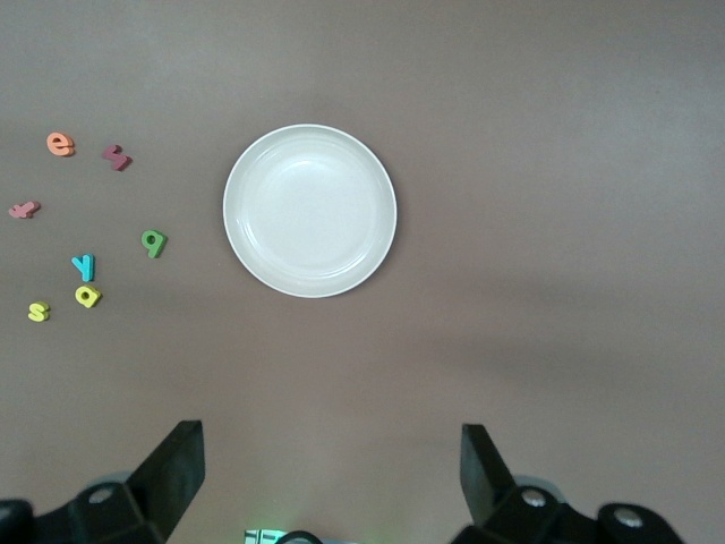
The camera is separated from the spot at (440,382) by 57.9 cm.
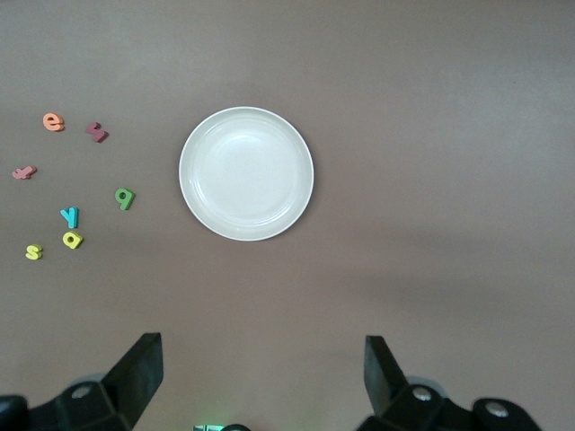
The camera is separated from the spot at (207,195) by 54.2 cm.
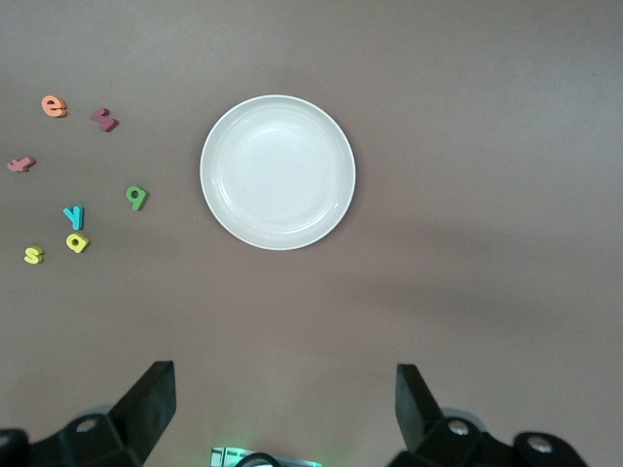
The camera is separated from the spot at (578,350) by 56.6 cm.
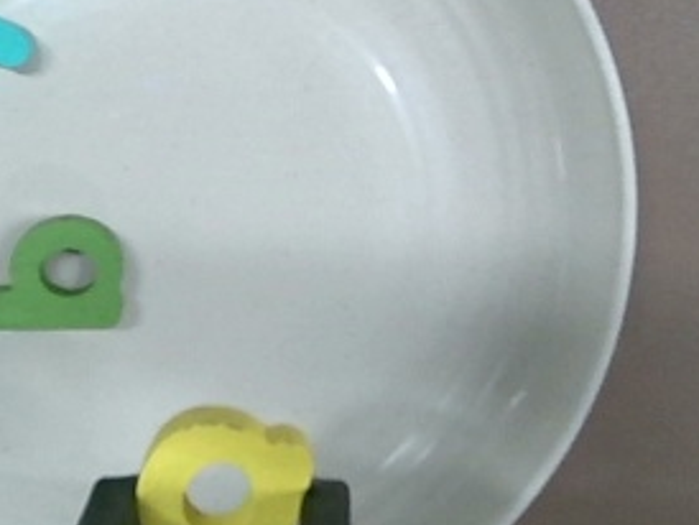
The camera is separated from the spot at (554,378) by 22.8 cm.
